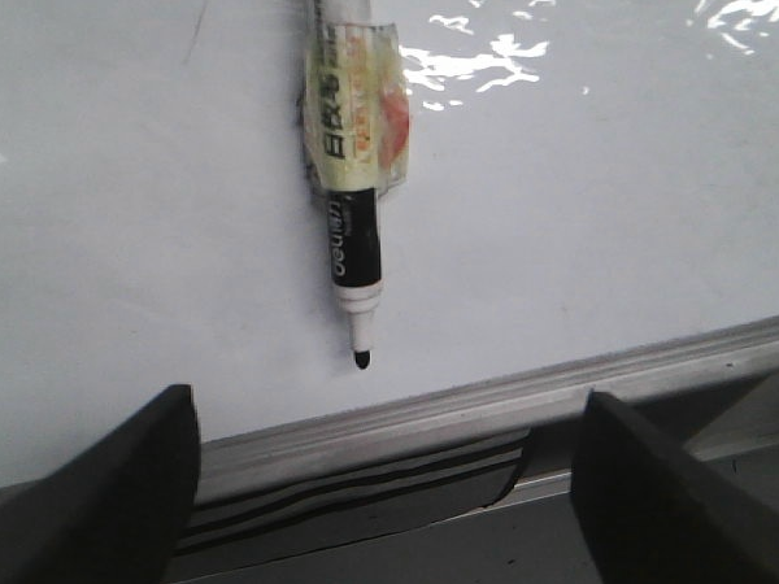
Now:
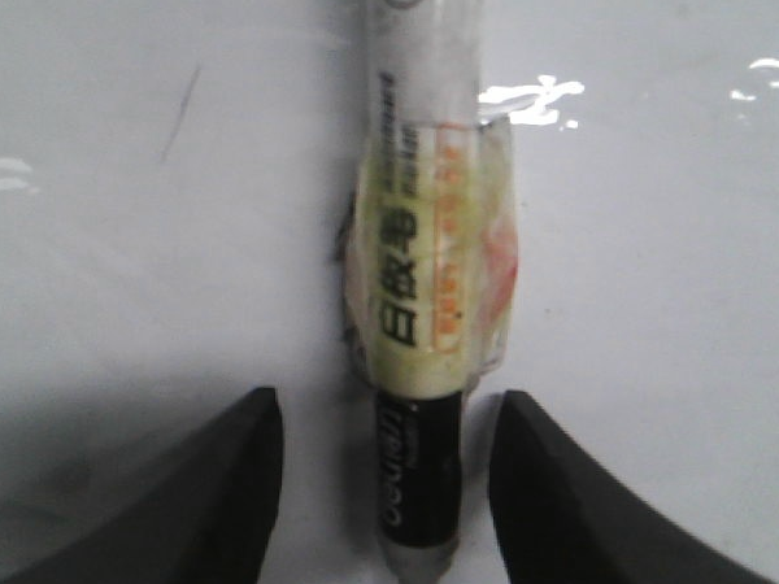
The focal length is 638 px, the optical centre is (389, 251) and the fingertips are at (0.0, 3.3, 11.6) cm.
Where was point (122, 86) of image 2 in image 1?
[158, 15]
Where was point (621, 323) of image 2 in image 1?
[481, 159]
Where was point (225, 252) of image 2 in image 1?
[227, 121]
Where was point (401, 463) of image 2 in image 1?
[342, 234]
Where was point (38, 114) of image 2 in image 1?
[106, 35]
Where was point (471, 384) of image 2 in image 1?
[382, 190]
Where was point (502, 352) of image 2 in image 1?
[403, 176]
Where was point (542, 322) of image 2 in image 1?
[430, 162]
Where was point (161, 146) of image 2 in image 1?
[184, 53]
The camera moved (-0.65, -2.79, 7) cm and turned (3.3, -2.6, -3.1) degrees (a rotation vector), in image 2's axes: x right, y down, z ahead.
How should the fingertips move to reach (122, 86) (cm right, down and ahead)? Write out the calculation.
Match in image 1: (158, 15)
Lens distortion: small
Without the rotation = (158, 15) rotated by (-3.3, 2.6, 3.1) degrees = (206, 48)
Shift in x = 206 - 122 = 84 px
Pixels from centre = 206 - 389 = -183 px
Depth = (focal length × move right - pixels from centre × move ahead) / shift = (638 × (-0.65) - (-183) × 7) / 84 = (-414.7 - (-1281)) / 84 = 866.3 / 84 = 10.3 cm
Right of the camera = (x - centre x) × depth / focal length = (122 - 389) × 10.3 / 638 = -4.3 cm
Down from the camera = (y - centre y) × depth / focal length = (86 - 251) × 10.3 / 638 = -2.7 cm
Offset = (right, down, depth) - fingertips = (-4.3, -2.7, 10.3) - (0.0, 3.3, 11.6) = (-4.3, -6.0, -1.3) cm
Between the fingers? no
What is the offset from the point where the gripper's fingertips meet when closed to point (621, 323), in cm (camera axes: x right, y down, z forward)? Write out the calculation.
Match in image 1: (481, 159)
Lens distortion: small
Without the rotation = (481, 159) rotated by (-3.3, 2.6, 3.1) degrees = (514, 202)
Shift in y = 202 - 323 = -121 px
Pixels from centre = 202 - 251 = -49 px
Depth = (focal length × move down - pixels from centre × move ahead) / shift = (638 × (-2.79) - (-49) × 7) / (-121) = (-1780.02 - (-343)) / (-121) = -1437.02 / (-121) = 11.9 cm
Right of the camera = (x - centre x) × depth / focal length = (621 - 389) × 11.9 / 638 = 4.3 cm
Down from the camera = (y - centre y) × depth / focal length = (323 - 251) × 11.9 / 638 = 1.3 cm
Offset = (right, down, depth) - fingertips = (4.3, 1.3, 11.9) - (0.0, 3.3, 11.6) = (4.3, -2.0, 0.3) cm
Between the fingers? no
